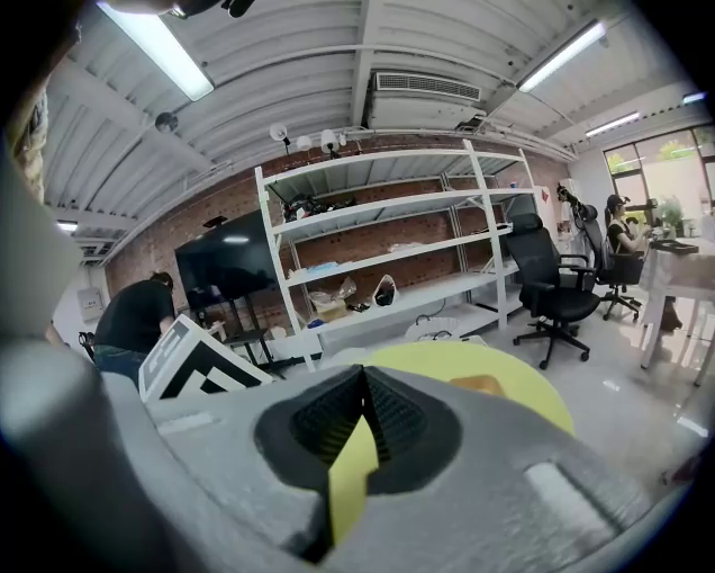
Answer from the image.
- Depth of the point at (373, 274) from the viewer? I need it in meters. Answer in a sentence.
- The photo places the point at (373, 274) at a depth of 1.97 m.
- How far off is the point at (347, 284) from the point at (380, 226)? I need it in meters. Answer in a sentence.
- Taking depth into account, the point at (380, 226) and the point at (347, 284) are 0.87 m apart.
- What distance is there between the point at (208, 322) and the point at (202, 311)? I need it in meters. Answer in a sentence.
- From the point at (208, 322) to the point at (202, 311) it is 0.17 m.
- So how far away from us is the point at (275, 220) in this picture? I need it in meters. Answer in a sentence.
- In this image, the depth of the point at (275, 220) is roughly 1.79 m.
